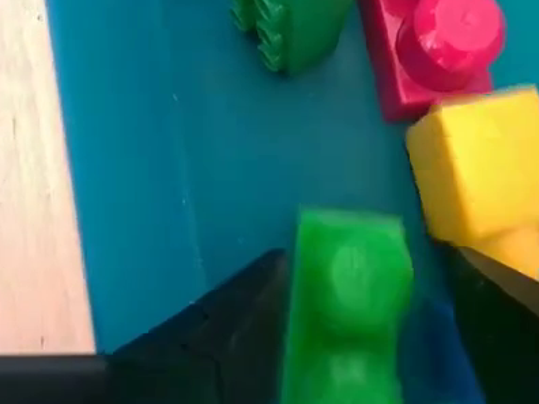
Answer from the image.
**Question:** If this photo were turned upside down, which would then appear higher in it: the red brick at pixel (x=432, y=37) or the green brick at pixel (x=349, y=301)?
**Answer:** the green brick

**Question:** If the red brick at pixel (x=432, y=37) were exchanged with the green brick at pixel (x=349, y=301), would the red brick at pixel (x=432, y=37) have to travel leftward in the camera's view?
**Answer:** yes

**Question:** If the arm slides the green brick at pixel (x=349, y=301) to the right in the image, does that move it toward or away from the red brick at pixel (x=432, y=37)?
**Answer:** toward

